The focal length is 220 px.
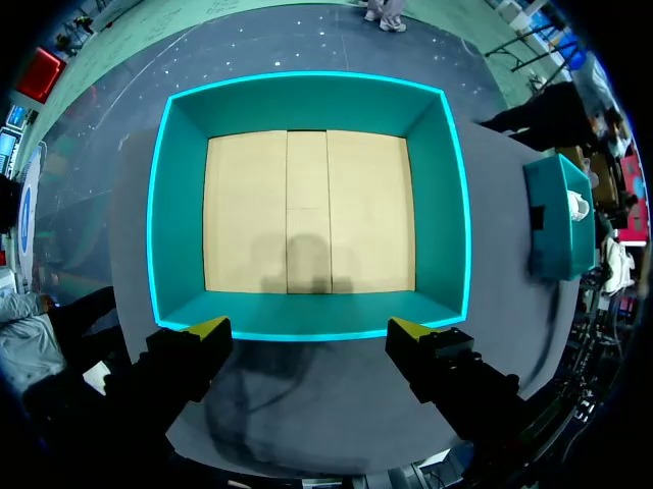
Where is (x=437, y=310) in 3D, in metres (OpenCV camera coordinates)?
(0.149, 0.084, 0.235)

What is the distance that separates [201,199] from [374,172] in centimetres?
29.2

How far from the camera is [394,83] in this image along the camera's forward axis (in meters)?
0.20

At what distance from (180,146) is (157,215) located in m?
0.11

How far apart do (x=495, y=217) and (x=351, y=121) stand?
1.184ft

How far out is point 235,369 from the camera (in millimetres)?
335

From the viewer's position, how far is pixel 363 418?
34.6cm

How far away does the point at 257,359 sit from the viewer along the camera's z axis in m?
0.34

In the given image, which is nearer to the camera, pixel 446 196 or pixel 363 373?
pixel 446 196

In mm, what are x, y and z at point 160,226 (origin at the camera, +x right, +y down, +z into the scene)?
(-191, -21, 209)

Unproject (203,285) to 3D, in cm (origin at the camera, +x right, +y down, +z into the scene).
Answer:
(-19.2, 7.0, 31.9)

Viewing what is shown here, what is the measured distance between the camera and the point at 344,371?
342 millimetres

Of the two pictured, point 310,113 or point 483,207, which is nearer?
point 310,113

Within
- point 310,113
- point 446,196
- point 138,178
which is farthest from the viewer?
point 138,178

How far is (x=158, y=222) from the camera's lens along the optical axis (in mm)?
206

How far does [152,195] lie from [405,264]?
14.83 inches

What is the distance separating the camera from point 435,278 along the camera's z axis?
0.28 m

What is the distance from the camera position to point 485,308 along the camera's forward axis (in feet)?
1.16

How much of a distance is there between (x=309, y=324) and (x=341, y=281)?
123 millimetres

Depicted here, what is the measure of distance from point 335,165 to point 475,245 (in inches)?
12.39

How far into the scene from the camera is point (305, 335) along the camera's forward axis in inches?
7.76

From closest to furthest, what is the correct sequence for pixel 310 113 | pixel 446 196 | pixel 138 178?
pixel 446 196
pixel 310 113
pixel 138 178
